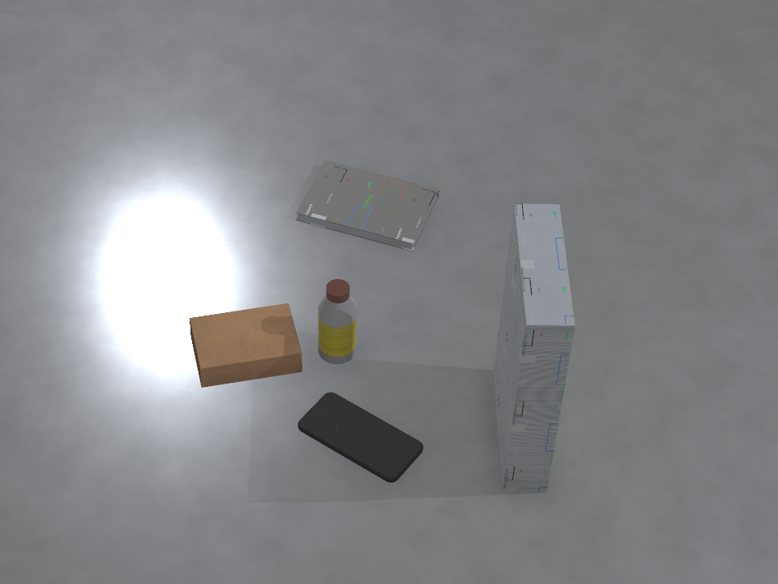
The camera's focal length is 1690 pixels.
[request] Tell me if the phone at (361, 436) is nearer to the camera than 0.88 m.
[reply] No.
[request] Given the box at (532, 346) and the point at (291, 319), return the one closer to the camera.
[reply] The box at (532, 346).
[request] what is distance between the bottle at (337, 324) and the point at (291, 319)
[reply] 0.08 m.
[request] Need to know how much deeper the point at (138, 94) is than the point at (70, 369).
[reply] 0.38 m.
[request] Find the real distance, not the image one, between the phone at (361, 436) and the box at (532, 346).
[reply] 0.33 m.
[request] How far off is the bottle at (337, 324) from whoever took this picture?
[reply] 2.13 m.
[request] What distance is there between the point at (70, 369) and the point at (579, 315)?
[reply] 0.67 m.
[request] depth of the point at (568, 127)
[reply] 2.53 m.
